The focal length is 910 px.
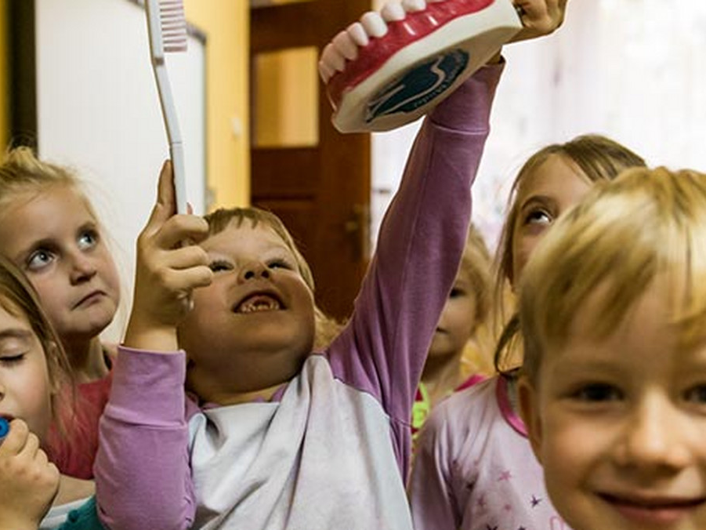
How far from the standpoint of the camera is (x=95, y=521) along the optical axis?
78cm

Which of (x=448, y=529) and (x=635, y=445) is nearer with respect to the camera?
(x=635, y=445)

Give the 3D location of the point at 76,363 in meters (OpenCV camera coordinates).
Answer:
(-0.33, 0.12, 1.10)

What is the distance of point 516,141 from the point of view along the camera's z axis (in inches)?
135

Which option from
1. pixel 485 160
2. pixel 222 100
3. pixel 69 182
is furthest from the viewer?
pixel 485 160

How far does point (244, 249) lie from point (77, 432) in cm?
27

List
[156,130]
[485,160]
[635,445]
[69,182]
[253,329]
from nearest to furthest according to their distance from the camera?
[635,445]
[253,329]
[69,182]
[156,130]
[485,160]

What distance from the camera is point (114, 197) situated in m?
2.07

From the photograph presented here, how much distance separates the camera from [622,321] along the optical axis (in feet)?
1.72

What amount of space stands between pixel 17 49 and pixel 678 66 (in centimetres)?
240

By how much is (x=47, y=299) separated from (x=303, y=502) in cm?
46

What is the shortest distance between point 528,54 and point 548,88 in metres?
0.15

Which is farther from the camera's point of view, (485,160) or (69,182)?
(485,160)

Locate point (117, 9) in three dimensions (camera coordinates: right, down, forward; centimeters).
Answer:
(-54, -58, 207)

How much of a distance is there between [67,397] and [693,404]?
611 mm

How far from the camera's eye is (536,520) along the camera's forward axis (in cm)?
82

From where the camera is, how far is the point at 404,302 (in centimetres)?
78

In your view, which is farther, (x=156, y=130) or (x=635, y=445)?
(x=156, y=130)

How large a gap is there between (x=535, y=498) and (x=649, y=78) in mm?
2758

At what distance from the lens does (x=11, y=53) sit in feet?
5.54

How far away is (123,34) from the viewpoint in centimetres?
211

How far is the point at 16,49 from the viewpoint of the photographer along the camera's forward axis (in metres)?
1.69

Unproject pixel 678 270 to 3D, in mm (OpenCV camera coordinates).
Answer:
(188, 3, 522)
